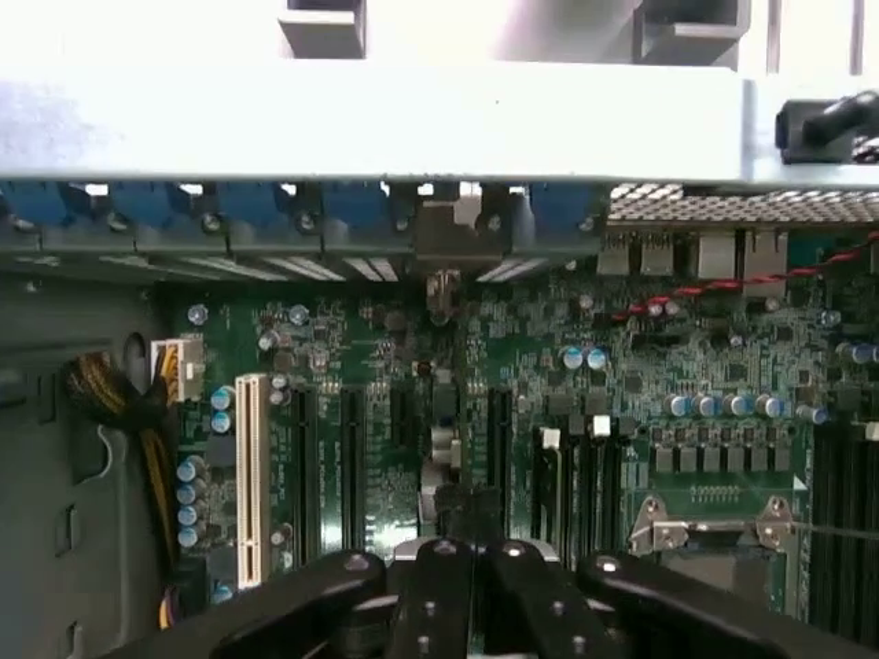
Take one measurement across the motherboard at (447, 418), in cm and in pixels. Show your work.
Real size ≈ 27.4 cm
Edges: (181, 411), (816, 430)
Apparent size = sqrt((816 - 181)^2 + (430 - 411)^2) = 635 px
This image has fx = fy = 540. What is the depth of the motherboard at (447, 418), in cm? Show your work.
Depth = focal length * real size / apparent size = 540 * 27.4 / 635 = 23.3 cm
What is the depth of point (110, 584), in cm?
19.1
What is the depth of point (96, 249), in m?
0.12
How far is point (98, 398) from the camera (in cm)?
15.6
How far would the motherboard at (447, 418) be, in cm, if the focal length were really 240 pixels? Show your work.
Depth = focal length * real size / apparent size = 240 * 27.4 / 635 = 10.4 cm
